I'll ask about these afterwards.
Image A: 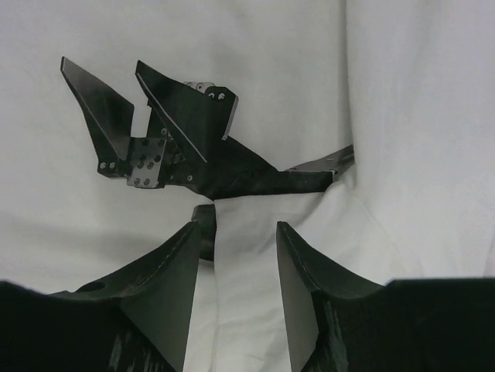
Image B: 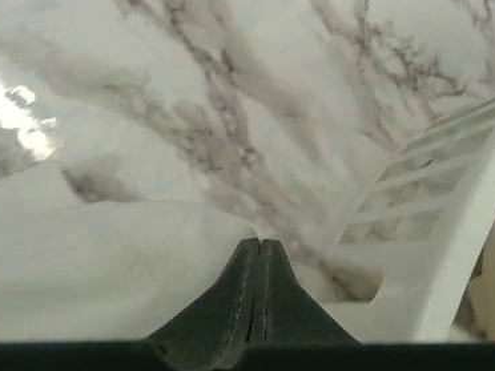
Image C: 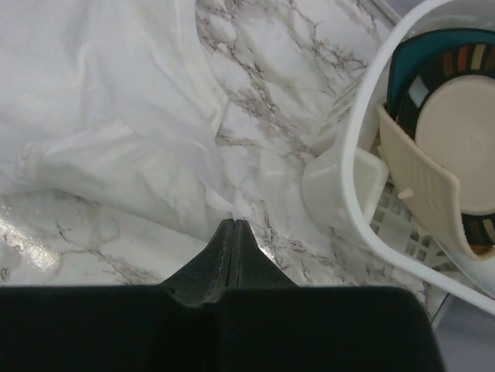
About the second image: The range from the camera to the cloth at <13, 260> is 282 millimeters.
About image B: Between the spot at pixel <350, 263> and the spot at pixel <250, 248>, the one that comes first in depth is the spot at pixel <250, 248>.
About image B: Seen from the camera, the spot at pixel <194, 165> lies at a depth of 300 millimeters.
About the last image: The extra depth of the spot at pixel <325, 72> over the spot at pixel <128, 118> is 74 millimeters.
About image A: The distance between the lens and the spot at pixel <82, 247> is 178 millimeters.
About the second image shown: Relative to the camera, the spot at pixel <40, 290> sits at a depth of 285 millimeters.
